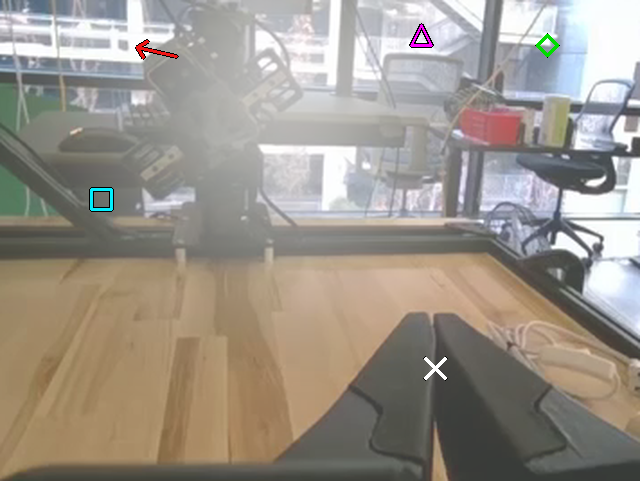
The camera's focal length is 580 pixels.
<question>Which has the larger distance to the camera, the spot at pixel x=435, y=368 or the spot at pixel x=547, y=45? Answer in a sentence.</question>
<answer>Ranking the spot at pixel x=435, y=368 and the spot at pixel x=547, y=45 by depth, the farther comes out as the spot at pixel x=547, y=45.</answer>
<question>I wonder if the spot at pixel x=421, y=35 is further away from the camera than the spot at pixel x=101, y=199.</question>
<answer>yep</answer>
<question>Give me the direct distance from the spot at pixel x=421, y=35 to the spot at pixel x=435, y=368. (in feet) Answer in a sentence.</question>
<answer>The spot at pixel x=435, y=368 lies at a distance from the spot at pixel x=421, y=35 of about 13.2 feet.</answer>
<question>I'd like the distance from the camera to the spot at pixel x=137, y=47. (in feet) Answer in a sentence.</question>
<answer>The depth of the spot at pixel x=137, y=47 is 11.7 feet.</answer>
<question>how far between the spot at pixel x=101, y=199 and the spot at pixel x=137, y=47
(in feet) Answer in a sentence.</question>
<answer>The spot at pixel x=101, y=199 and the spot at pixel x=137, y=47 are 9.1 feet apart.</answer>
